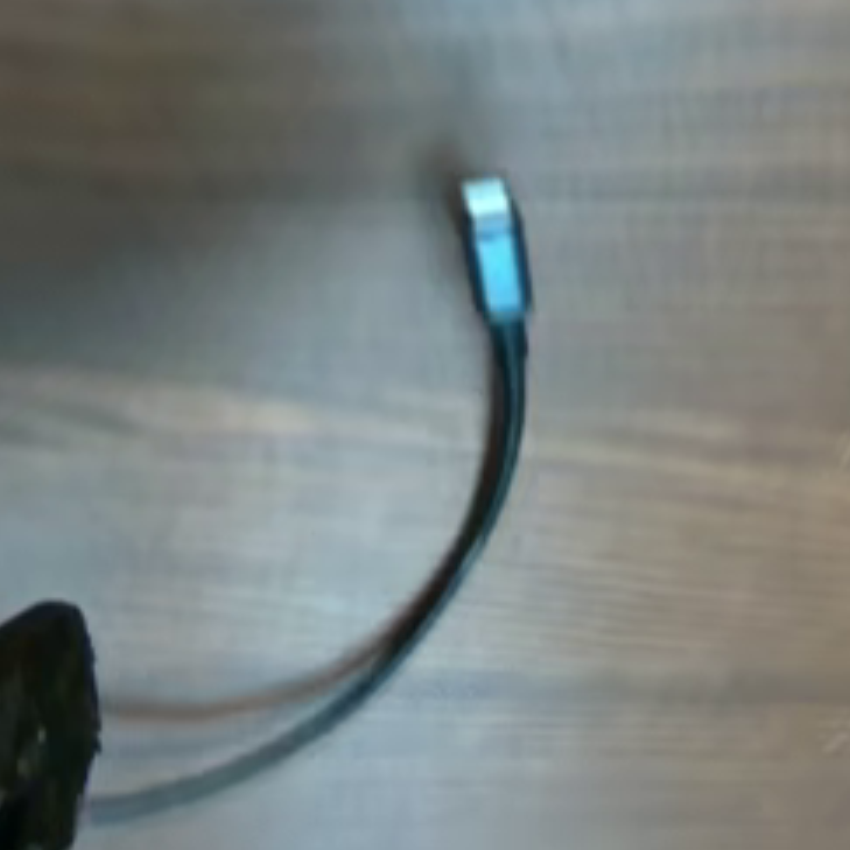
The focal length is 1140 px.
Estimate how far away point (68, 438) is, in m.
0.222
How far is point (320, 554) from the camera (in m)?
0.247
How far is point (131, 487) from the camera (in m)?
0.230
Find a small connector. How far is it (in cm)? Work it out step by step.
Location: (487, 204)
Endpoints: (484, 181), (507, 322)
Size in the image = √((507 − 484)² + (322 − 181)²) = 143 px
Actual size ≈ 3.0 cm
Distance = focal length × actual size / size in the image = 1140 × 3.0 / 143 = 23.9 cm
